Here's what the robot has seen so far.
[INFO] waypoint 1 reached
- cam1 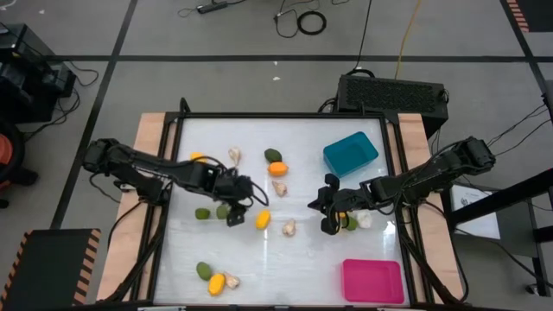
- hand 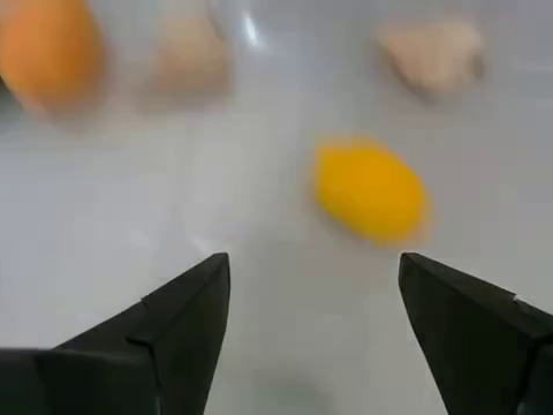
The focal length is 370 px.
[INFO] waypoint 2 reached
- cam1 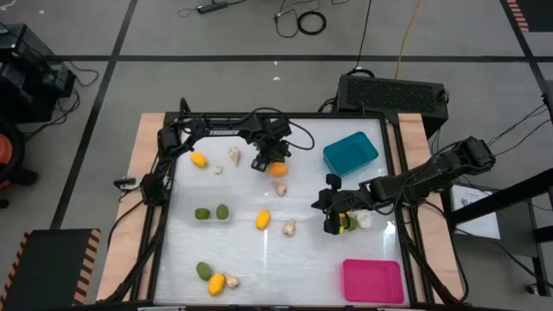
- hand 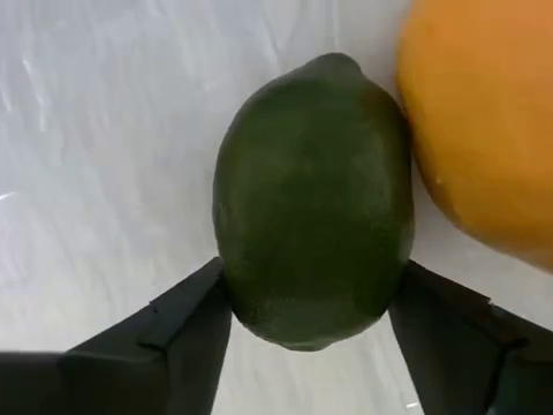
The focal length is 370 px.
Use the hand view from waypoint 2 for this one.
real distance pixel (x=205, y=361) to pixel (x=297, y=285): 1 in
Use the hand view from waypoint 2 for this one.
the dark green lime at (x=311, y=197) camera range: 3 in
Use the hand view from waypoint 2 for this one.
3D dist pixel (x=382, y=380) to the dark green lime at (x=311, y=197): 4 in
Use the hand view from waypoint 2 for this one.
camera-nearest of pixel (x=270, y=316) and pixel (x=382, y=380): Pixel (x=270, y=316)
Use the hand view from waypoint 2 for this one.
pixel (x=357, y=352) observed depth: 5 in
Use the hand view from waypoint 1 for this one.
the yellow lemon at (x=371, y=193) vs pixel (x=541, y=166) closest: The yellow lemon at (x=371, y=193)
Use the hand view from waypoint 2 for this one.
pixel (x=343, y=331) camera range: 4 in
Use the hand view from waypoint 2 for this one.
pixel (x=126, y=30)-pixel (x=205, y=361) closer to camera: Pixel (x=205, y=361)
